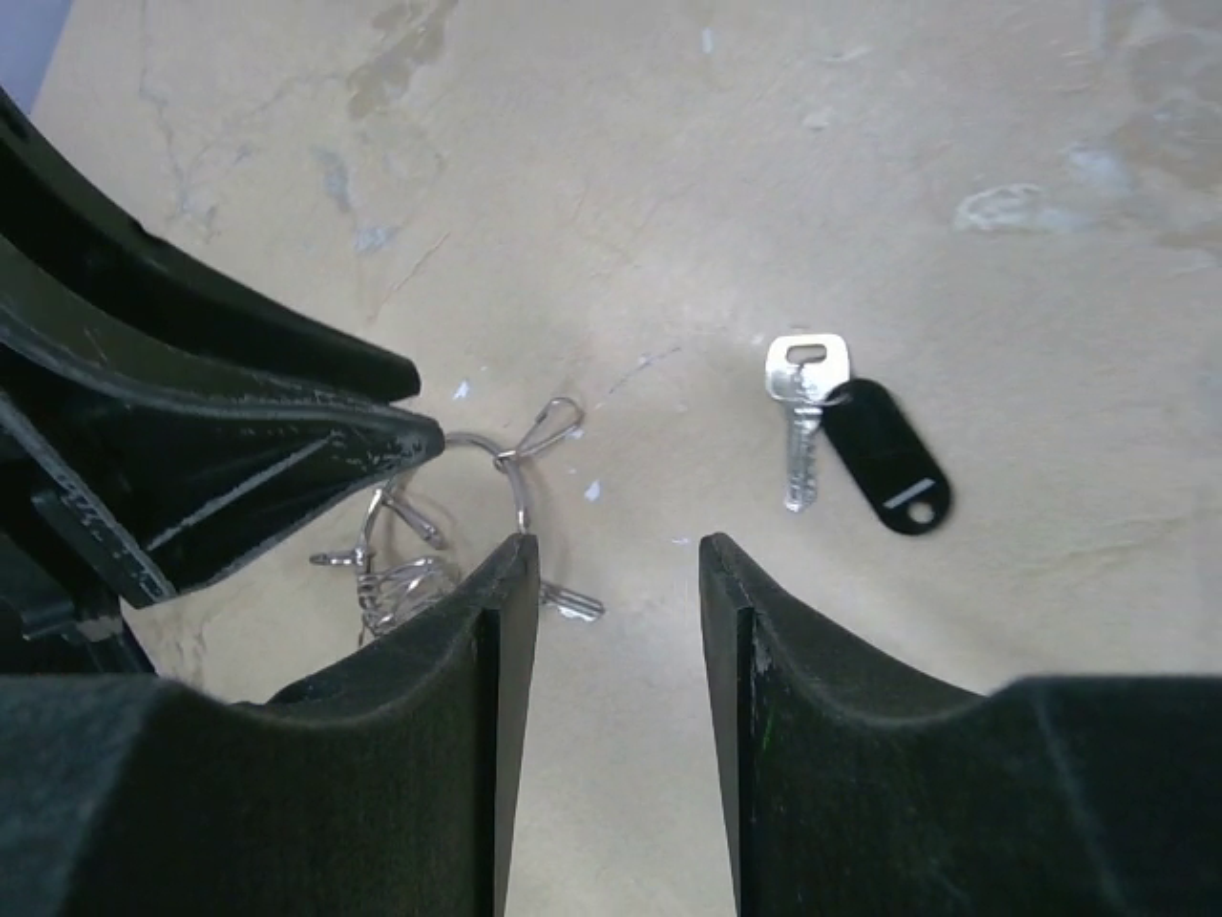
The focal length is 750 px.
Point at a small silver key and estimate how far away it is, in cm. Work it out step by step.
Pixel: (808, 363)
Opposite edges: (808, 335), (808, 505)
Size in the image = 505 - 335 = 170 px
True size ~ 5.2 cm
Distance = focal length * true size / size in the image = 750 * 5.2 / 170 = 22.9 cm
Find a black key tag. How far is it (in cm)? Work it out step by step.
Pixel: (867, 428)
Opposite edges: (838, 386), (932, 528)
Size in the image = sqrt((932 - 838)**2 + (528 - 386)**2) = 170 px
True size ~ 4.8 cm
Distance = focal length * true size / size in the image = 750 * 4.8 / 170 = 21.2 cm
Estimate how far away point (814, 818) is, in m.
0.060
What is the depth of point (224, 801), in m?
0.040
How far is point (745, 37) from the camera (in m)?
0.244
